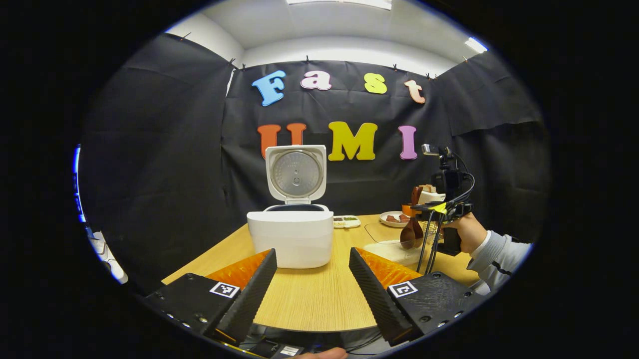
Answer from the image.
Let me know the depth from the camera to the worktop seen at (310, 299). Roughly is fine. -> Roughly 24 cm from the viewpoint.
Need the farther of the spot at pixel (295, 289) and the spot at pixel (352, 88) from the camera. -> The spot at pixel (352, 88) is further.
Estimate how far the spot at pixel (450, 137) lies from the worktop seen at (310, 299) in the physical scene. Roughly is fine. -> approx 139 cm
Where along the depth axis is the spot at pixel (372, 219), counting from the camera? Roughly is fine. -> It's 79 cm away.
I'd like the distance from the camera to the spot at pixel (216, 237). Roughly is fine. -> That's 78 cm.
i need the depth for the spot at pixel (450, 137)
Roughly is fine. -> The spot at pixel (450, 137) sits about 88 cm away.
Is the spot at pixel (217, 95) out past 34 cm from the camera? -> Yes.
